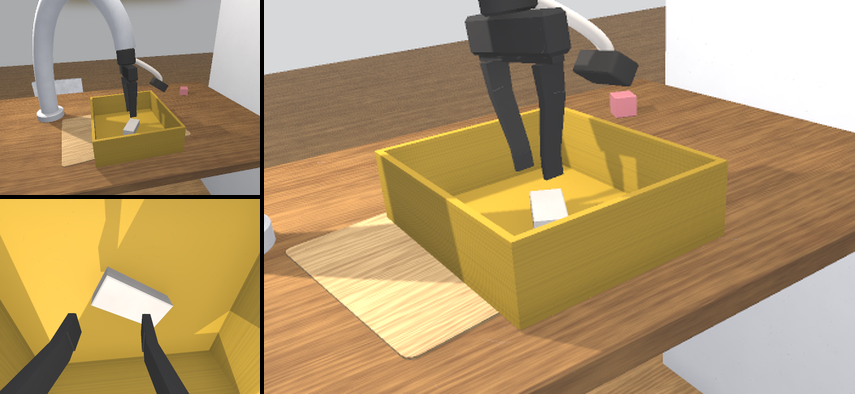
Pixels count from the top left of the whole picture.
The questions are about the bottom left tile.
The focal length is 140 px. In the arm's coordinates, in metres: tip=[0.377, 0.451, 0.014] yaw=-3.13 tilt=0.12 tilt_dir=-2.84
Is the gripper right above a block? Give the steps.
Block: pixel (129, 297)
Where the gripper would land: (110, 303)
Gap right in the picture ≈ 0.017 m
Gap up in the picture ≈ 0.004 m
Picture right, in the arm's axes = (cos(yaw), sin(yaw)) = (cos(-3.13), sin(-3.13)) = (-1.000, -0.012)
Picture up, in the arm's axes = (-sin(yaw), cos(yaw)) = (0.012, -1.000)
Move = gap right × picture right + gap up × picture up = 0.017 × (-1.000, -0.012) + 0.004 × (0.012, -1.000) = (-0.017, -0.004) m
Target = tip + move = (0.377, 0.451) + (-0.017, -0.004) = (0.360, 0.447) m
Length of the move = √((-0.017)² + (-0.004)²) = 0.017 m
Lined up (within 0.02 m)? 0.017 < 0.02, so yes
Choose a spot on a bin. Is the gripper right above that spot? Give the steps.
Bin: pixel (152, 253)
Where the gripper would land: (110, 303)
Gap right in the picture ≈ 0.037 m
Gap up in the picture ≈ 0.035 m
Picture right, in the arm's axes = (cos(yaw), sin(yaw)) = (cos(-3.13), sin(-3.13)) = (-1.000, -0.012)
Picture up, in the arm's axes = (-sin(yaw), cos(yaw)) = (0.012, -1.000)
Move = gap right × picture right + gap up × picture up = 0.037 × (-1.000, -0.012) + 0.035 × (0.012, -1.000) = (-0.037, -0.035) m
Target = tip + move = (0.377, 0.451) + (-0.037, -0.035) = (0.340, 0.416) m
Length of the move = √((-0.037)² + (-0.035)²) = 0.051 m
Lined up (within 0.02 m)? 0.051 ≥ 0.02, so no
